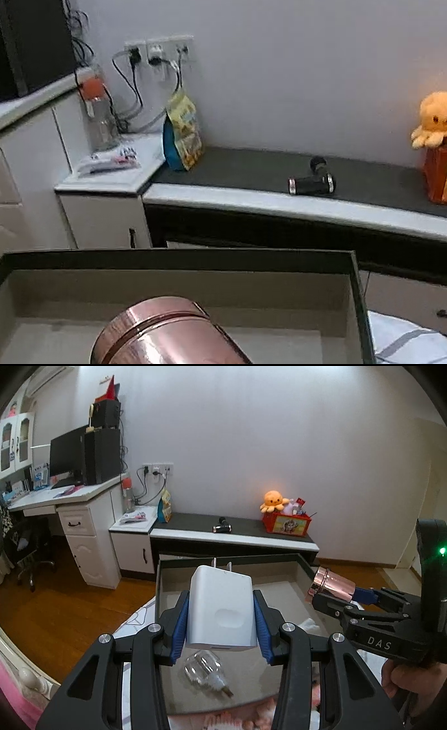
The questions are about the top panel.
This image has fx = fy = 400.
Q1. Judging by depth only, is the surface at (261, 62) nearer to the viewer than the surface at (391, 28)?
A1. Nope

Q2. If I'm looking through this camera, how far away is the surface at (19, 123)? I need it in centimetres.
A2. 104.0 cm

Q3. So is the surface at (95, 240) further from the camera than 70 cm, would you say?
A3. Yep

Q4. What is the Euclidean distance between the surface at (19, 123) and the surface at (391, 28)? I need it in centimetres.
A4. 107.9 cm

